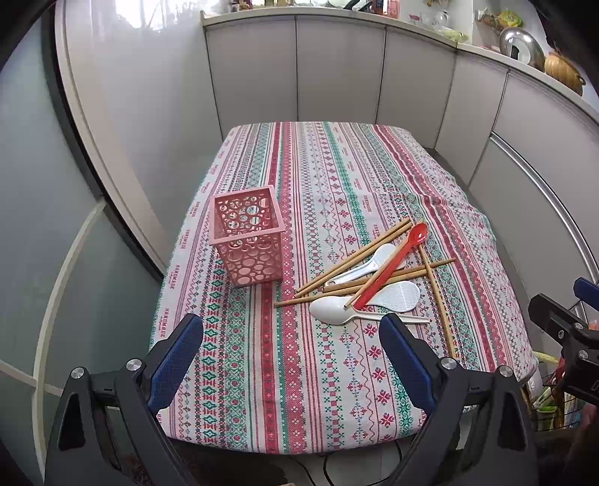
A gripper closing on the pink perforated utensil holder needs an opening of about 8 cm.
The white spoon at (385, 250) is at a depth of 33 cm.
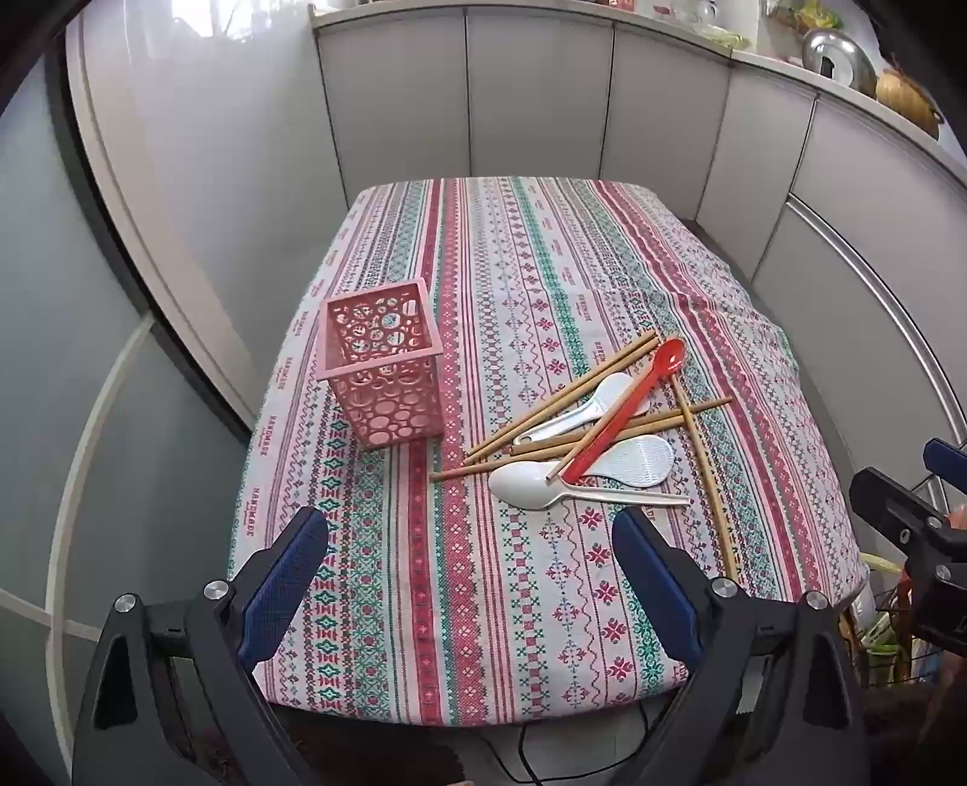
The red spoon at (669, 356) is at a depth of 32 cm.
